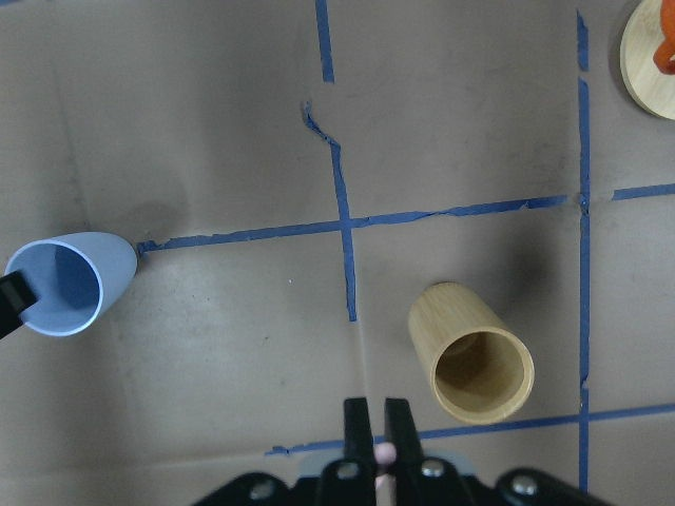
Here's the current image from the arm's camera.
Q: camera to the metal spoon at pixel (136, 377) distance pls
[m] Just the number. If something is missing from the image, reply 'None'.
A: None
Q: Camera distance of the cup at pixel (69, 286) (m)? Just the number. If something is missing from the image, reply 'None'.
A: 0.449
